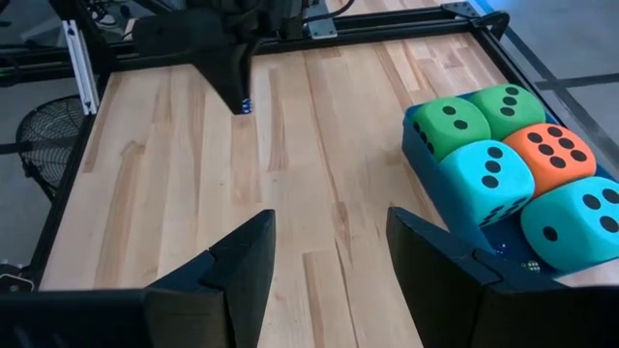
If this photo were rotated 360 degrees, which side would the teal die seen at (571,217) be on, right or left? Right
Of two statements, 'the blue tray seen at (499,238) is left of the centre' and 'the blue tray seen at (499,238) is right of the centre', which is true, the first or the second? The second
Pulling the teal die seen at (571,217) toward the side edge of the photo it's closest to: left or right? Right
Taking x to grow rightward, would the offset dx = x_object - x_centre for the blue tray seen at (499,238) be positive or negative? Positive
